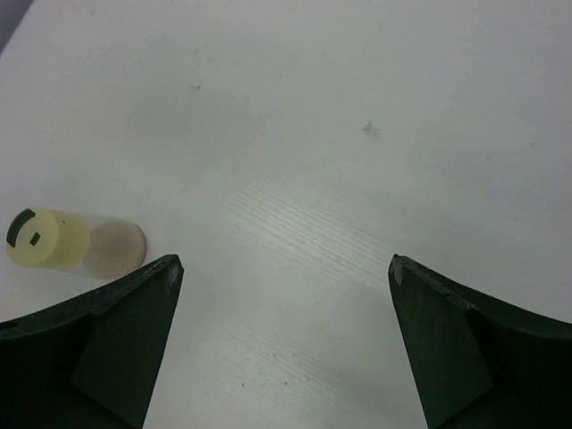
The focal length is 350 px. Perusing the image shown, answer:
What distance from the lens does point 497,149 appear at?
0.310 m

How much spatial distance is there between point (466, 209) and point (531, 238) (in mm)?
55

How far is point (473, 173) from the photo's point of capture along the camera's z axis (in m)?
0.310

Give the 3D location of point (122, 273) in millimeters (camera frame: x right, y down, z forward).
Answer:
(-154, 59, 337)

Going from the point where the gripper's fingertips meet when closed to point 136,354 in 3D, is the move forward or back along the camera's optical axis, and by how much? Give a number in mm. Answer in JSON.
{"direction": "back", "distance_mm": 43}

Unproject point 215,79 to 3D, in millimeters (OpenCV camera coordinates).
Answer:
(-73, -146, 382)

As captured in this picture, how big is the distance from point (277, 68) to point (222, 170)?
4.83 inches

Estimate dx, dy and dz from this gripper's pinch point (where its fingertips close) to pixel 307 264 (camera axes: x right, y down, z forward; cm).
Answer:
(2.3, 2.7, 17.4)

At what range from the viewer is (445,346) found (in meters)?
0.094

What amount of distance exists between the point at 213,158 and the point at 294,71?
0.407 feet

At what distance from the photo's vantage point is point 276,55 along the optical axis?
37.3cm

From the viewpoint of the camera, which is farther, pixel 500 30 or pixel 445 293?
pixel 500 30

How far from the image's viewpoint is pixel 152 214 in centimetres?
36.5

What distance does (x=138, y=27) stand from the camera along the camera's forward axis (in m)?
0.418

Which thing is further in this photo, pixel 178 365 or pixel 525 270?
pixel 178 365

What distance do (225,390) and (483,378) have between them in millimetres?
286

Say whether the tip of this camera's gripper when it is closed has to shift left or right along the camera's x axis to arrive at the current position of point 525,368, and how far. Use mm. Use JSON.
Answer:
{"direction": "right", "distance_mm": 44}

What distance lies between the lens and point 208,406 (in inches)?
12.42

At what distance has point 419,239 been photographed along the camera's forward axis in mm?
308

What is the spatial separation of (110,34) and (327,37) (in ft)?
0.874

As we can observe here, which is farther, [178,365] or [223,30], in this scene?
[223,30]

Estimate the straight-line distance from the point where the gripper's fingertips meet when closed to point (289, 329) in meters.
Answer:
0.186

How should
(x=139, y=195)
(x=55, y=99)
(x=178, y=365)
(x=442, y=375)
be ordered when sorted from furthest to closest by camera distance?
(x=55, y=99) → (x=139, y=195) → (x=178, y=365) → (x=442, y=375)

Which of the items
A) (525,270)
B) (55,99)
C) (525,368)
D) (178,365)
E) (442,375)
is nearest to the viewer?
(525,368)

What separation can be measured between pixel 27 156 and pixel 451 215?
18.46 inches

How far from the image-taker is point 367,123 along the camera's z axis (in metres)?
0.338

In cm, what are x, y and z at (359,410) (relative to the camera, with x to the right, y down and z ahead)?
(6.4, 16.5, 29.1)
